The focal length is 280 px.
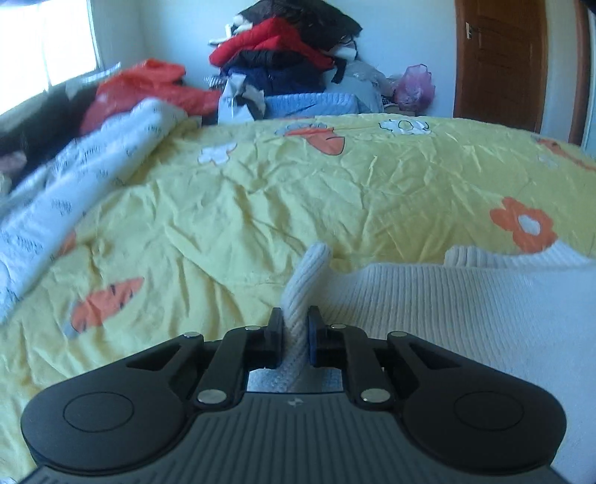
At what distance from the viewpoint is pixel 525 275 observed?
152 mm

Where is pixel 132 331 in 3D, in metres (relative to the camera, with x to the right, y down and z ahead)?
(-0.120, 0.062, 0.175)

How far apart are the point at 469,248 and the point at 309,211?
149 mm

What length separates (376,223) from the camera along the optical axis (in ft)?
0.80

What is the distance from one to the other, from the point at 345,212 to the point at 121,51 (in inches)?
103.70

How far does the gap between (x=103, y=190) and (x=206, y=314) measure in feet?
0.84

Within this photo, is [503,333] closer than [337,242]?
Yes

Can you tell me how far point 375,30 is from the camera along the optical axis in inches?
59.74

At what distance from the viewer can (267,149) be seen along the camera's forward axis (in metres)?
0.36

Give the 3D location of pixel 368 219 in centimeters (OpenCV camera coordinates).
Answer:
(6.8, -2.7, 25.0)

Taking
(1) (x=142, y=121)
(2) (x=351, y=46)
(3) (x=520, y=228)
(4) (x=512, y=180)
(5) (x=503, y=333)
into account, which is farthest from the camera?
(2) (x=351, y=46)

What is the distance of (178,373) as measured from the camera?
0.222 ft

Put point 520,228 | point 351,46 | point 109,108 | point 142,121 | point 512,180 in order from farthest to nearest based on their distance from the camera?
1. point 351,46
2. point 109,108
3. point 142,121
4. point 512,180
5. point 520,228

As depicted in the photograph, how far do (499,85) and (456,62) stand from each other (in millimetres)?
410

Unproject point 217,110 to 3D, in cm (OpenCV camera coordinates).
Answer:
(-19.1, -34.5, 61.7)

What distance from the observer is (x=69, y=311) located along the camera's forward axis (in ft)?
0.63

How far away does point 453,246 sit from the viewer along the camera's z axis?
19.9 centimetres

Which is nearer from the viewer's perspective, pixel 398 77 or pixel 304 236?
pixel 304 236

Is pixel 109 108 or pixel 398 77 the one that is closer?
pixel 109 108

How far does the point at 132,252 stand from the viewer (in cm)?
24.7

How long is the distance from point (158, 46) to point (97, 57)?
2.084 ft

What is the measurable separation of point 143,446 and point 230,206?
0.827 ft

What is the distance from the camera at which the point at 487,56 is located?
135.3cm
